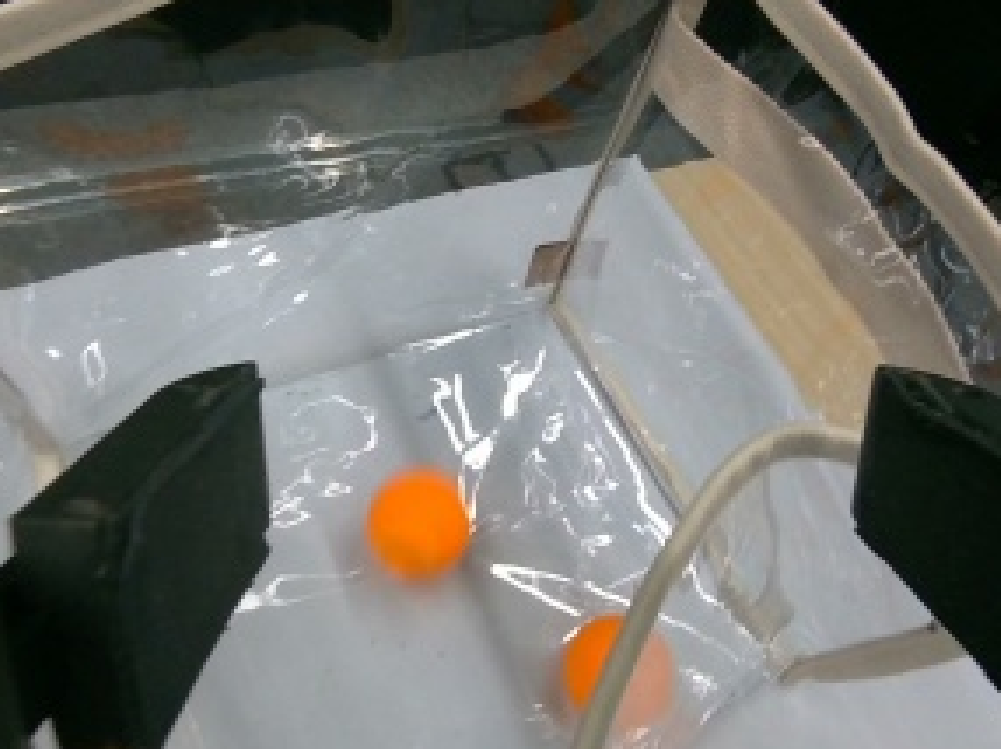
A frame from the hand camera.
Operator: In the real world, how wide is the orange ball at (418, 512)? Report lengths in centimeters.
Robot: 4.0 cm.
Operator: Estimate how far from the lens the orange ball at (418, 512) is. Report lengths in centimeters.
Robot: 29.5 cm.
